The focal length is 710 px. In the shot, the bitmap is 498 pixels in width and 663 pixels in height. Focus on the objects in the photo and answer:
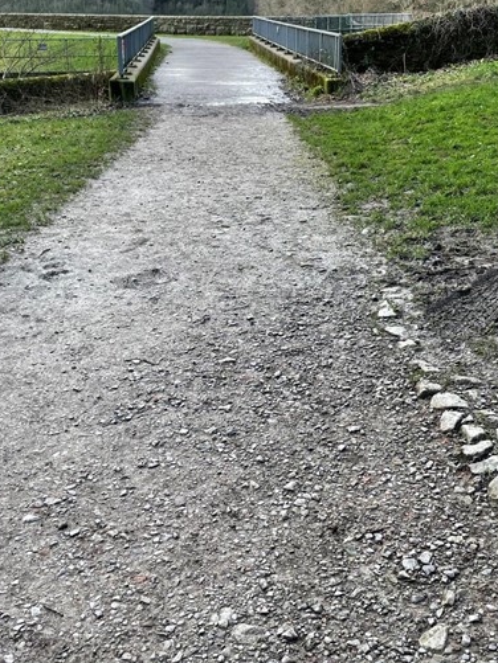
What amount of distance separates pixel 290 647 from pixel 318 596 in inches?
9.1

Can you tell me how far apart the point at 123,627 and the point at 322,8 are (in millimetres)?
61914

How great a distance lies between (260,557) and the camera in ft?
9.04

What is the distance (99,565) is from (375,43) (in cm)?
1504

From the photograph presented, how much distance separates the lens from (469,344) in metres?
4.13

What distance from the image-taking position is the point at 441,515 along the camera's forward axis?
9.51ft

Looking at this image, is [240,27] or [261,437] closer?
[261,437]

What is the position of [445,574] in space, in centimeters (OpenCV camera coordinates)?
(70, 86, 263)

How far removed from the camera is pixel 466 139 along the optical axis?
324 inches

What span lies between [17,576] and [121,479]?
620 mm

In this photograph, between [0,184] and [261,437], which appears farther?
[0,184]

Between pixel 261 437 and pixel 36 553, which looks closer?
pixel 36 553

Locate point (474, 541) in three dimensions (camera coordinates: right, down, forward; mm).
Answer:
(852, 786, 2761)

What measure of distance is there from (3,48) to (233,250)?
47.8ft

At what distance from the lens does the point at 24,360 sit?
4204 millimetres

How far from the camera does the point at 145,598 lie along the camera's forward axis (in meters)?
2.60

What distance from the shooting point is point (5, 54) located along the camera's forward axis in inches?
677

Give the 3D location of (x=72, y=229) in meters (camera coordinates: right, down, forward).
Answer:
(-1.64, -0.95, 6.52)

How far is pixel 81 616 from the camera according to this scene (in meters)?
2.54

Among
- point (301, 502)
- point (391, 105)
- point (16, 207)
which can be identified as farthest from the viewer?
point (391, 105)

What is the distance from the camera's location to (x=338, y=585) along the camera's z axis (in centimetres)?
262

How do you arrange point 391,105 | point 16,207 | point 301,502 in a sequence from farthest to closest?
point 391,105 > point 16,207 > point 301,502

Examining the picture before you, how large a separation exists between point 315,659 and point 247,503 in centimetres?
79
